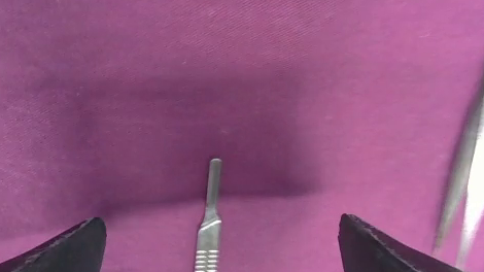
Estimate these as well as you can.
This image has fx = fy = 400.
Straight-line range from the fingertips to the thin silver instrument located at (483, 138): 113 millimetres.
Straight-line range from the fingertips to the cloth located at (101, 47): 72 millimetres.
